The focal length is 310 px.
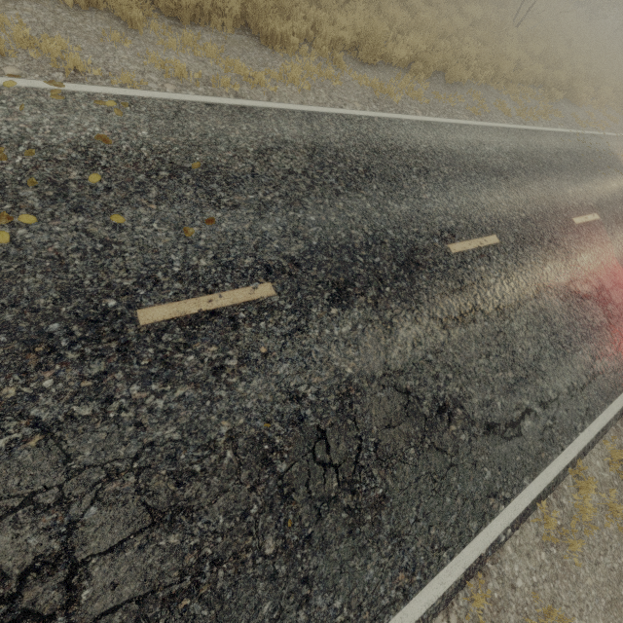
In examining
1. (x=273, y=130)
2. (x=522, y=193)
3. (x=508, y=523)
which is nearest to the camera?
(x=508, y=523)

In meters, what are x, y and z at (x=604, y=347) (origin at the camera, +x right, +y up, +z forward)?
(5.78, -0.70, 6.13)

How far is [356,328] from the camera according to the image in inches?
161

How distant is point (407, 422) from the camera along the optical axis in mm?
3811

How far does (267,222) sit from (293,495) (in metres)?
3.31

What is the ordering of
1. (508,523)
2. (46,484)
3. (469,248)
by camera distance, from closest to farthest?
(46,484), (508,523), (469,248)

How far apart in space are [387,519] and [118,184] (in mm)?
4886

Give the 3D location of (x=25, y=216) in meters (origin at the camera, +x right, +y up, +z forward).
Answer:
(-2.92, 0.97, 3.18)

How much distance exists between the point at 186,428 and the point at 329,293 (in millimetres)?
2310

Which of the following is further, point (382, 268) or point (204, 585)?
point (382, 268)

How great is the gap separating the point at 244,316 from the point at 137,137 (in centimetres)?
294

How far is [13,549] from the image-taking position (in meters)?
2.21

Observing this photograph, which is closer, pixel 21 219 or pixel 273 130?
pixel 21 219

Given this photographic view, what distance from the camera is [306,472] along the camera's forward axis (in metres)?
3.15

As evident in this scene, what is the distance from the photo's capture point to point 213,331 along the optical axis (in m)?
3.38

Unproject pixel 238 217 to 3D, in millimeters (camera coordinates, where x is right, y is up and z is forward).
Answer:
(-982, 1256, 4164)

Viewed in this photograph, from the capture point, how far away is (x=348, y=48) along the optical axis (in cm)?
799

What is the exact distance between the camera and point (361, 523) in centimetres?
317

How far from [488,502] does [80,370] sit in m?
4.73

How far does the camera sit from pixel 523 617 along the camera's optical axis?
3.54 m

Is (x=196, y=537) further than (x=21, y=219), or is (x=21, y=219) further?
(x=21, y=219)

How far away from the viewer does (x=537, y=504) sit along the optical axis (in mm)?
4160

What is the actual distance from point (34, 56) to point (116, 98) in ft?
4.04
